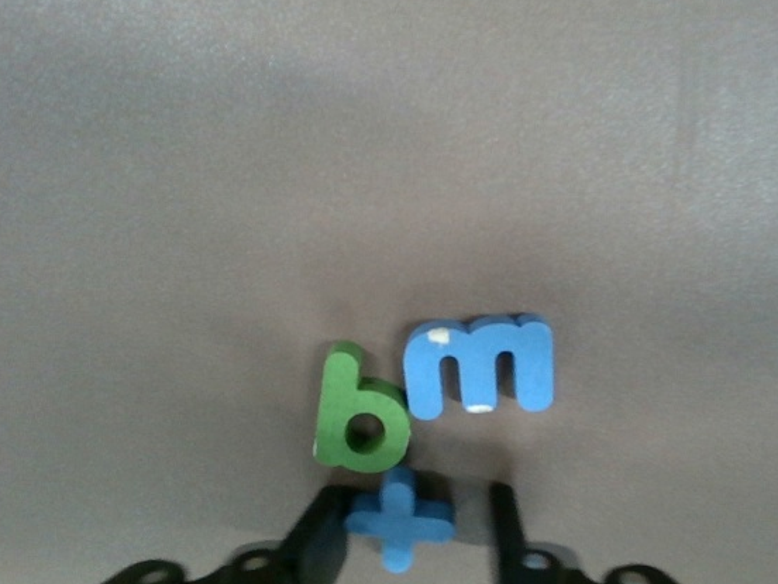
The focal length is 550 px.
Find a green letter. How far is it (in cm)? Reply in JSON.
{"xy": [351, 397], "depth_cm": 13.5}
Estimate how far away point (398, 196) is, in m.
0.127
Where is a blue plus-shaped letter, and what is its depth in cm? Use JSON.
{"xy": [392, 516], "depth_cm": 14.7}
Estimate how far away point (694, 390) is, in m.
0.143
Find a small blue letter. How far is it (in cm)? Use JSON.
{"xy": [523, 336], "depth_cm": 13.0}
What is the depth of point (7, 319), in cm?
13.6
